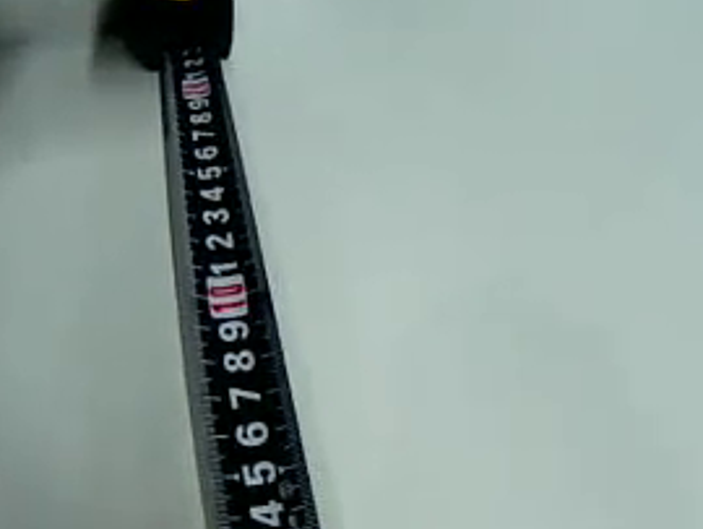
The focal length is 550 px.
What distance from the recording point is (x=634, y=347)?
170mm

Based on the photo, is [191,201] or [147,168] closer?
[191,201]

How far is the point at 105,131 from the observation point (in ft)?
0.66

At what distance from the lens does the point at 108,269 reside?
16.5 cm

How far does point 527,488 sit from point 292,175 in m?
0.13

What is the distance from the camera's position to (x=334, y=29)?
25.3 centimetres

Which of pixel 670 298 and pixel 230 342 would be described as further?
pixel 670 298

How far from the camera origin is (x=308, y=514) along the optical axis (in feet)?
0.38

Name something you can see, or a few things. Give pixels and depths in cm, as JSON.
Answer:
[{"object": "case", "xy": [212, 9], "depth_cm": 20.9}, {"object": "blade", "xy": [230, 366], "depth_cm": 13.5}]

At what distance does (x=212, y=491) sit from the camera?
12.1cm

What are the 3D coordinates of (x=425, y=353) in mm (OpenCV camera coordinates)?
(22, 25, 159)

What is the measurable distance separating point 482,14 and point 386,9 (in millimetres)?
55

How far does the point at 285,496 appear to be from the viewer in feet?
0.39

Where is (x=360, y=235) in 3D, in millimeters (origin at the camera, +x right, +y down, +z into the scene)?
(3, -9, 181)

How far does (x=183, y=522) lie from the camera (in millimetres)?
124

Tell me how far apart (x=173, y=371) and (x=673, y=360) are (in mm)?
165

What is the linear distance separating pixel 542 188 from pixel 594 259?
3.4 cm

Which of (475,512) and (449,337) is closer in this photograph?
(475,512)
